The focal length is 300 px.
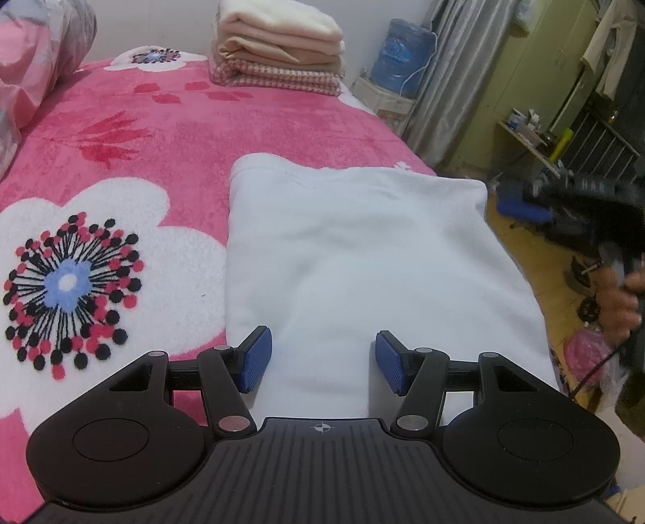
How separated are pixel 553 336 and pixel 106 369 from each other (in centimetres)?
146.3

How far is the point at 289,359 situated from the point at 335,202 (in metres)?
0.126

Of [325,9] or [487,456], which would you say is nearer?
[487,456]

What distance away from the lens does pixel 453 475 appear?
0.045 m

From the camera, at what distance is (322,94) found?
19.44 inches

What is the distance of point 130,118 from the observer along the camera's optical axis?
292 millimetres

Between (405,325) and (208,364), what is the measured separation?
0.393 ft

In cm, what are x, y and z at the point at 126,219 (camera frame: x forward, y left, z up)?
(19.9, 15.4, 3.7)

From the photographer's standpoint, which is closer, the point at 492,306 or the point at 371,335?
the point at 371,335

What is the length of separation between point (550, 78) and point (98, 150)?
2101 millimetres

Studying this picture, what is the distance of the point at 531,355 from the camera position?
0.581 feet

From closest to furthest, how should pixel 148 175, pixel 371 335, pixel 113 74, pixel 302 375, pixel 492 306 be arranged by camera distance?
1. pixel 302 375
2. pixel 371 335
3. pixel 492 306
4. pixel 148 175
5. pixel 113 74

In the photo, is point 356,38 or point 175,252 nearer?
point 175,252

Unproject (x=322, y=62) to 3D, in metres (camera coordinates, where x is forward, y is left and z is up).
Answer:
(0.450, 0.001, 0.364)

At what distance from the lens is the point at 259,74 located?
1.404ft

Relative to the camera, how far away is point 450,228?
237 mm

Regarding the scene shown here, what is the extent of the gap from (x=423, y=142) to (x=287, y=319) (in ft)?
4.895

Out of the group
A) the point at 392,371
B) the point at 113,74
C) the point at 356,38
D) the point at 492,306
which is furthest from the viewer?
the point at 356,38

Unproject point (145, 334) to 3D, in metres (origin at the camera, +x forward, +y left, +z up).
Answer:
(0.155, 0.106, -0.040)

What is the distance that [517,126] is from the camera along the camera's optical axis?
4.220 ft

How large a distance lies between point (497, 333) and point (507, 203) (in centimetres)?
12.1

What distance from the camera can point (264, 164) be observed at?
223 mm

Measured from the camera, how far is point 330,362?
15.0 centimetres
